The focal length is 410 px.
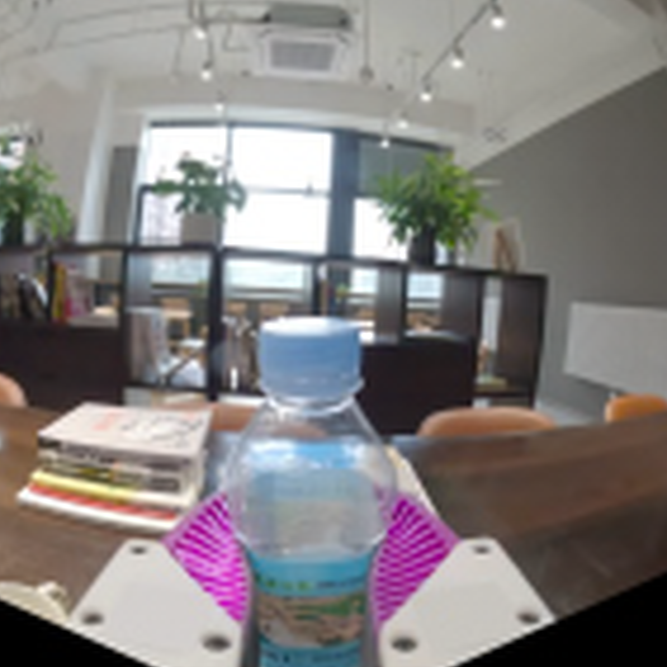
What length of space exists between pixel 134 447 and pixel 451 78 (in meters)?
5.80

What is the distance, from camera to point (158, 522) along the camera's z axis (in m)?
0.42

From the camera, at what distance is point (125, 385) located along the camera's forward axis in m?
1.54

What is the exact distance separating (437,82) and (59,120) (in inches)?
219.56

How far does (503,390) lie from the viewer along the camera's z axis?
1831 mm

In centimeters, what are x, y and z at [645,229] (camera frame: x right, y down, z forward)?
(270.6, -84.0, 267.7)

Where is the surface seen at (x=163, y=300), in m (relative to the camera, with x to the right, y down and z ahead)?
(-2.443, -0.467, 5.601)

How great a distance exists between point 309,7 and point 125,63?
337.3 centimetres

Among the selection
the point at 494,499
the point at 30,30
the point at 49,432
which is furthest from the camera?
the point at 30,30

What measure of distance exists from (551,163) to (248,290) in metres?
4.43

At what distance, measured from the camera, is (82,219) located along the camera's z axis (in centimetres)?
485.7

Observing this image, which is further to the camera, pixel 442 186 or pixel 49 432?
pixel 442 186

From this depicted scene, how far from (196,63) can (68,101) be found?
208.1cm

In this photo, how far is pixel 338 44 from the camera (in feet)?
9.47

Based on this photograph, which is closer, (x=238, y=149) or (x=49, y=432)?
(x=49, y=432)

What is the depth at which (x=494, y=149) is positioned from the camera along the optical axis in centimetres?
518.0

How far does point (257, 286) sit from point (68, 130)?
3.81 metres

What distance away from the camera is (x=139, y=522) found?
0.41 metres

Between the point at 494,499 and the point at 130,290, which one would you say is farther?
the point at 130,290

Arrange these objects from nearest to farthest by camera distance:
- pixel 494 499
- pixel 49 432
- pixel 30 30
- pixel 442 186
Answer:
pixel 49 432, pixel 494 499, pixel 442 186, pixel 30 30

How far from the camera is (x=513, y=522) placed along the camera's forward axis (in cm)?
49.2

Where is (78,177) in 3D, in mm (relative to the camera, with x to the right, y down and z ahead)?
(-3569, -2184, 4710)

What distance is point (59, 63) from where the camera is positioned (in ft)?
12.22
